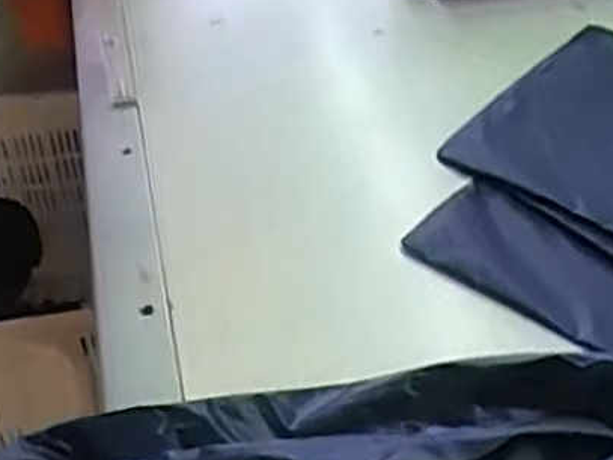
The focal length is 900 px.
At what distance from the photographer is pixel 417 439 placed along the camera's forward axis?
0.499 metres

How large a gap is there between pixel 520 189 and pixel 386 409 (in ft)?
0.802

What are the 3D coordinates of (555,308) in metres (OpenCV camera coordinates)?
(0.168, 0.053, 0.606)

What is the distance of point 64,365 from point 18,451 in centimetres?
69.9

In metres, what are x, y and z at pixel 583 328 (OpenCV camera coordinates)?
(0.181, 0.064, 0.585)

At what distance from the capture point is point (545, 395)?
0.516 metres

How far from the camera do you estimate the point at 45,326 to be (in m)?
1.162

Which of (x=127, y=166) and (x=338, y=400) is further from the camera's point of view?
(x=127, y=166)

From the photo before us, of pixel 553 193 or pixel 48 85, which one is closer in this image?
pixel 553 193

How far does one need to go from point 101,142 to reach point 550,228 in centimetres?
43.0

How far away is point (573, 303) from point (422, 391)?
146mm

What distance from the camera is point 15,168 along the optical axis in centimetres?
160.5

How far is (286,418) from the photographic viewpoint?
1.713ft

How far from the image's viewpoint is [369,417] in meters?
0.522

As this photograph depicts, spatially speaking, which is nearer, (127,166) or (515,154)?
(515,154)

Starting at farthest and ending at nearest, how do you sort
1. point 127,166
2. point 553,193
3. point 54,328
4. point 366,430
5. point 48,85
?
point 48,85 → point 54,328 → point 127,166 → point 553,193 → point 366,430

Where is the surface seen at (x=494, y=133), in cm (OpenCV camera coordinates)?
(15.8, -8.1, 74.3)

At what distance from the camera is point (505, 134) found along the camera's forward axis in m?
0.740

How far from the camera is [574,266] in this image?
2.105 feet

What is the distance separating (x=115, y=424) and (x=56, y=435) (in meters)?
0.035

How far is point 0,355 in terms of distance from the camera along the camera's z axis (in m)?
1.160

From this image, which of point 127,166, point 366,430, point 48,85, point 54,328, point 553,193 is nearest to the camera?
point 366,430

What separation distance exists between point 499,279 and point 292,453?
204mm
